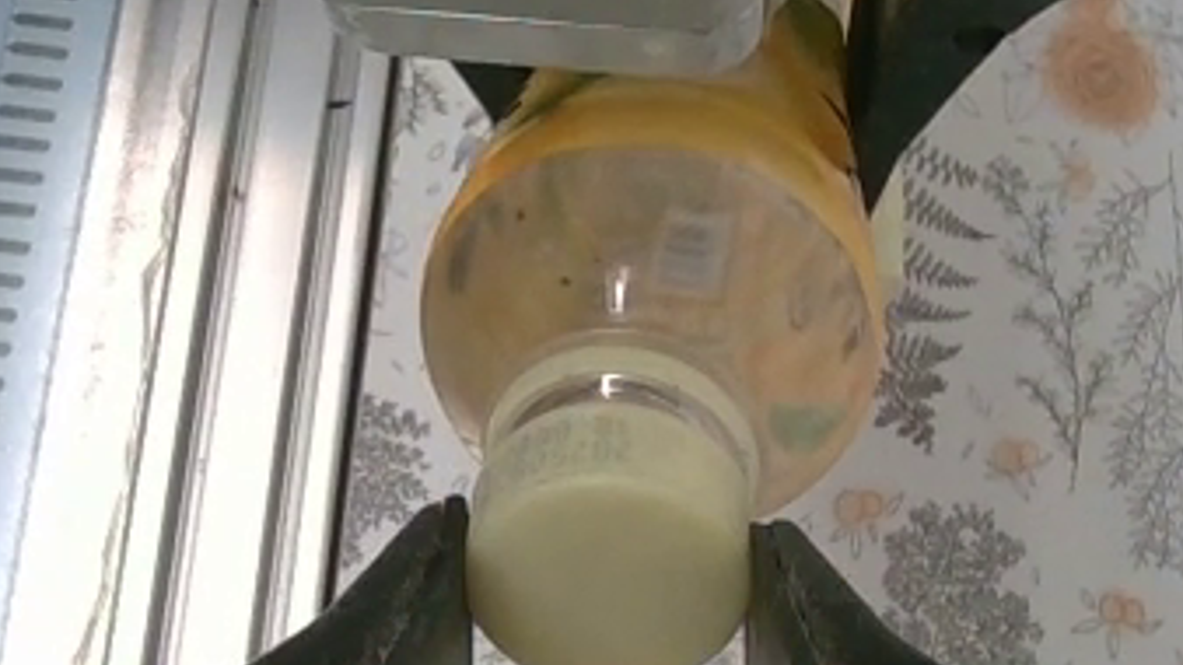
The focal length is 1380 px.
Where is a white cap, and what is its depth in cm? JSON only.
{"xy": [610, 505], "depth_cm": 13.6}
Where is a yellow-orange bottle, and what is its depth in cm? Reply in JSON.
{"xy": [649, 295], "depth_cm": 17.3}
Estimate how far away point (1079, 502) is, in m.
0.47
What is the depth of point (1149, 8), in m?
0.52
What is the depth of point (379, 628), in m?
0.11
